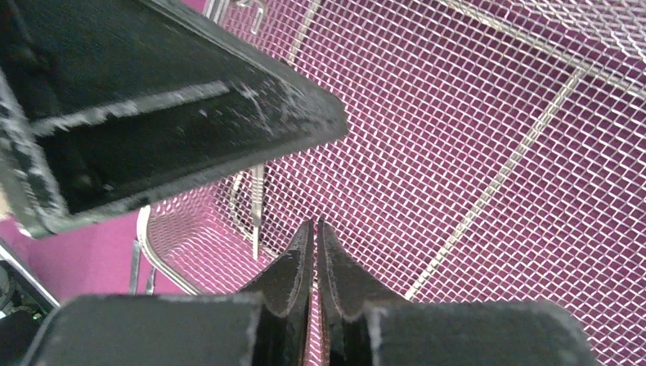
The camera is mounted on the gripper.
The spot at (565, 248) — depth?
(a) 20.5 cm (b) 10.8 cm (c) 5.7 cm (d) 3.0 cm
(a)
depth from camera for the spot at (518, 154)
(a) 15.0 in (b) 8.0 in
(b)
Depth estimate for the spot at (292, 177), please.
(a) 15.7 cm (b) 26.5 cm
(b)
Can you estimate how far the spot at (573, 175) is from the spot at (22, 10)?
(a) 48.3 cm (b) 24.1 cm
(b)
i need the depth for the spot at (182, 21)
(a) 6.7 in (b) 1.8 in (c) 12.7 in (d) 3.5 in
(d)
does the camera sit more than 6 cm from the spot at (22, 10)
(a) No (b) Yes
(b)
